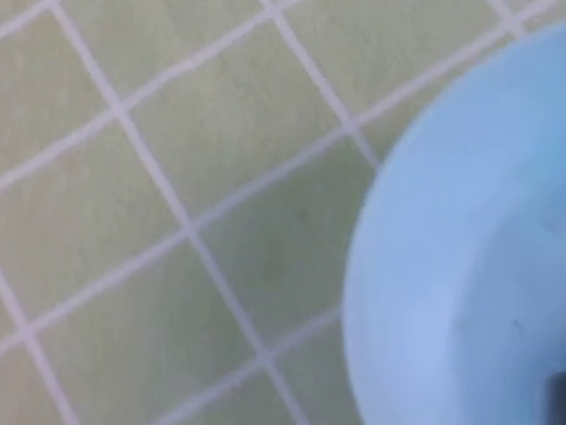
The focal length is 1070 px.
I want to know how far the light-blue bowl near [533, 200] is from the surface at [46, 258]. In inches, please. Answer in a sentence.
Taking depth into account, the light-blue bowl near [533, 200] and the surface at [46, 258] are 5.3 inches apart.
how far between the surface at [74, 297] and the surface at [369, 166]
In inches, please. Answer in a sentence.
Measured point to point, the surface at [74, 297] and the surface at [369, 166] are 3.4 inches apart.
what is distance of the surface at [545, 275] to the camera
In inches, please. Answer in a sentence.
The surface at [545, 275] appears at a camera distance of 10.3 inches.
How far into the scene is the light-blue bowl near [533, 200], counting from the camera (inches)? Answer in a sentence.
Measured from the camera, the light-blue bowl near [533, 200] is 10.2 inches away.
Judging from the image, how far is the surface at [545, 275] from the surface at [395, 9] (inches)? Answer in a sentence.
The real-world distance between the surface at [545, 275] and the surface at [395, 9] is approximately 3.5 inches.
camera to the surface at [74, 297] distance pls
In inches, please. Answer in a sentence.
Along the camera's viewing axis, the surface at [74, 297] is 11.8 inches out.
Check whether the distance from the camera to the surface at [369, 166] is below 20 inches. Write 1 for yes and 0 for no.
1
